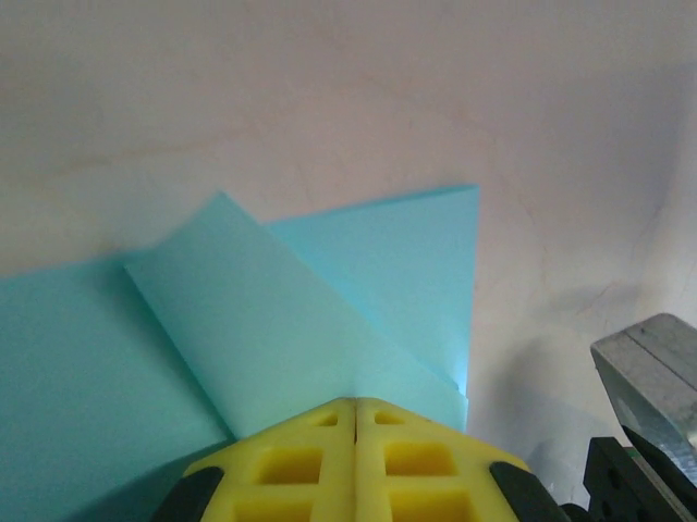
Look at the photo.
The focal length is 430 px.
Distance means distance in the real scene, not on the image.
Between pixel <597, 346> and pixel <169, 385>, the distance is 109 mm.
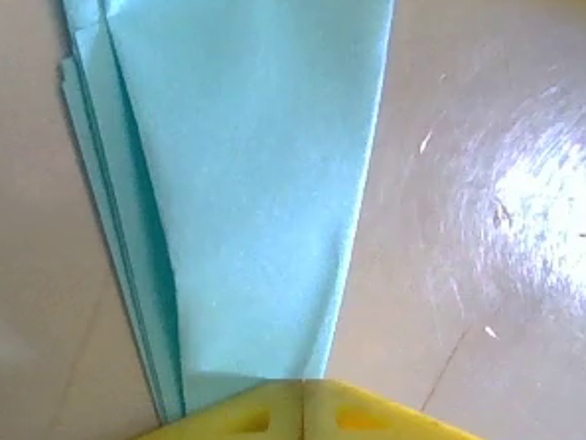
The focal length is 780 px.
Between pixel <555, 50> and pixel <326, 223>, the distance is 52 mm.
